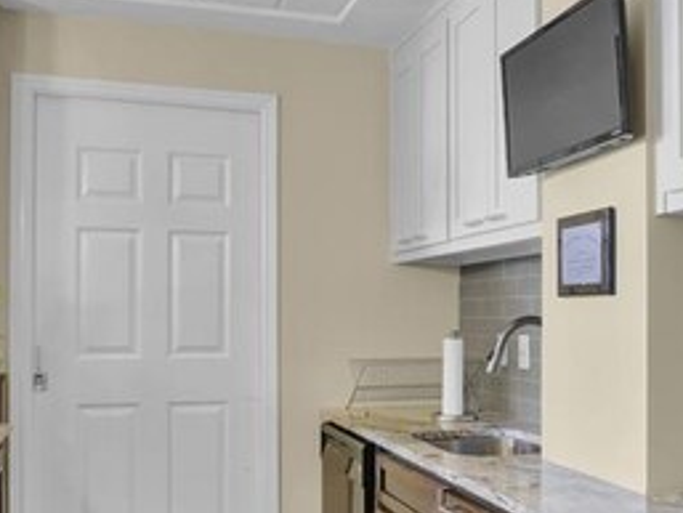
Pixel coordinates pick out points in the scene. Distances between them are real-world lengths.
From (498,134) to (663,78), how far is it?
91cm

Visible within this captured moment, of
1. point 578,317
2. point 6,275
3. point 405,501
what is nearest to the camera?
point 578,317

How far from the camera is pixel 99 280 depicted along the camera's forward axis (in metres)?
3.75

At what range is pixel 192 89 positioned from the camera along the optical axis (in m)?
3.87

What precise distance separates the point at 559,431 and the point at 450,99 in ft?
4.62

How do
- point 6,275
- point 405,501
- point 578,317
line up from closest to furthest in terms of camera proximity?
point 578,317, point 405,501, point 6,275

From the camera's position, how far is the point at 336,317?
12.9ft

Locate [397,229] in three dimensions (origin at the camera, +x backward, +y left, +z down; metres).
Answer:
(-3.89, -0.25, -0.11)

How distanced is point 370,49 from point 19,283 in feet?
5.76

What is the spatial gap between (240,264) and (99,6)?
1.14 metres

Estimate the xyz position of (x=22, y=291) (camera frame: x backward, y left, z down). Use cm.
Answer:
(-365, 122, 14)

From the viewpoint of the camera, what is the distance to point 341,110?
4.01 m

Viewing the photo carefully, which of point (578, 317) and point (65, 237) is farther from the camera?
point (65, 237)

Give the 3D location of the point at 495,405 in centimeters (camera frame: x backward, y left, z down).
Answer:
(-351, -62, 59)

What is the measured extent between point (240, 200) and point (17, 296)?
951mm

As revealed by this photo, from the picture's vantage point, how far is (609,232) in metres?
2.11

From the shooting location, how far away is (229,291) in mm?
3882

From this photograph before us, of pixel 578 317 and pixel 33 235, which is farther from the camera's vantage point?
pixel 33 235

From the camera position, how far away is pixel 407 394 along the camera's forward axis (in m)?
3.91

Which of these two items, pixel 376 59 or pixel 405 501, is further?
pixel 376 59

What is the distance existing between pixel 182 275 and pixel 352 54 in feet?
3.98

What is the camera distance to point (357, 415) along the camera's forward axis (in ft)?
12.0

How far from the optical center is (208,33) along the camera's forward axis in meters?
3.91
